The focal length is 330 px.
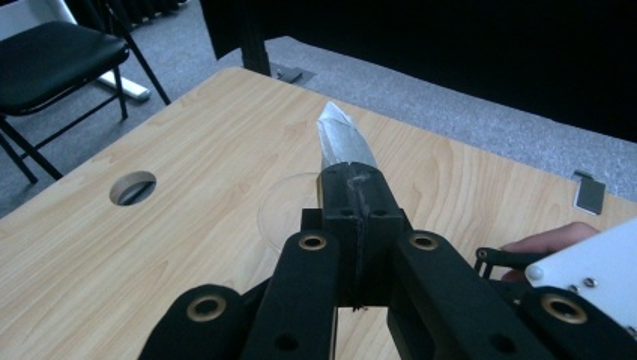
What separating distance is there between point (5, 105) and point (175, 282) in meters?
0.885

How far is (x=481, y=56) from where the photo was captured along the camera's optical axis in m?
1.165

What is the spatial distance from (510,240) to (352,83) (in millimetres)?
1342

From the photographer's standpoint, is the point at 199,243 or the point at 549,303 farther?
the point at 199,243

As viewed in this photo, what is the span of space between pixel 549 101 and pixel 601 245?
4.118 ft

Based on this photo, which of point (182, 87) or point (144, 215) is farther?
point (182, 87)

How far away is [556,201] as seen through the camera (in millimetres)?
326

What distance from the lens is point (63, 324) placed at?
267 millimetres

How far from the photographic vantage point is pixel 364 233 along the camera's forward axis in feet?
0.269

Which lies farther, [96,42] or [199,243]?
[96,42]

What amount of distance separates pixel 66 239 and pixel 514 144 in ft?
4.441

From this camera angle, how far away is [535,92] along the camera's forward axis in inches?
45.23

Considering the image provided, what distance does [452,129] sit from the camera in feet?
4.247

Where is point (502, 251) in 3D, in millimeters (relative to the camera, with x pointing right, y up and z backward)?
(127, -49, -223)

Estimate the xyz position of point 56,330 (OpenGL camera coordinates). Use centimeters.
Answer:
(-21.4, -12.3, -26.4)

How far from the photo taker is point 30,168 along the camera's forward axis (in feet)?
4.192

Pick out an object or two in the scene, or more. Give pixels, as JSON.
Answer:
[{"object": "clear round dish", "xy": [287, 204]}, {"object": "packet", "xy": [341, 138]}]

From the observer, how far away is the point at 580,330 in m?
0.050
